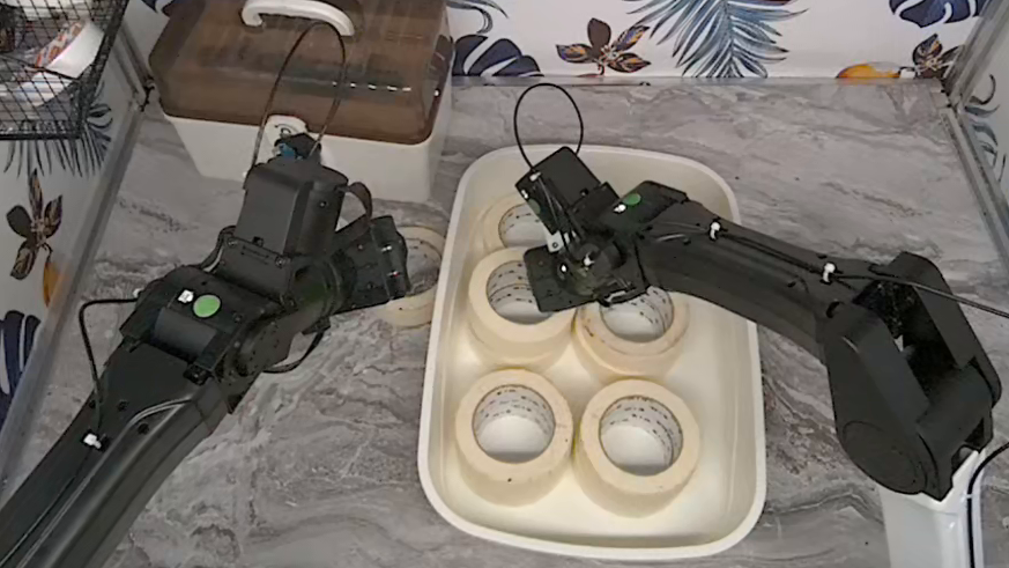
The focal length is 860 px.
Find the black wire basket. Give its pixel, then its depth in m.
(6, 21), 0.958 m
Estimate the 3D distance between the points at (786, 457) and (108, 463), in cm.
68.3
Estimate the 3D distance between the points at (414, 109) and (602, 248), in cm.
35.7
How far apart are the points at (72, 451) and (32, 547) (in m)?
0.049
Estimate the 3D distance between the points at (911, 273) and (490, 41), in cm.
76.7
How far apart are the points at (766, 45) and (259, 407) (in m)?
0.826
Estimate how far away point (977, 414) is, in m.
0.548
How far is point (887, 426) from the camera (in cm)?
52.3
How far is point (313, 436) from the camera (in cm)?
90.9
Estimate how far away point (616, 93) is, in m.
1.241
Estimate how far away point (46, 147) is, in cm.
104.8
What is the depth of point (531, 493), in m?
0.868
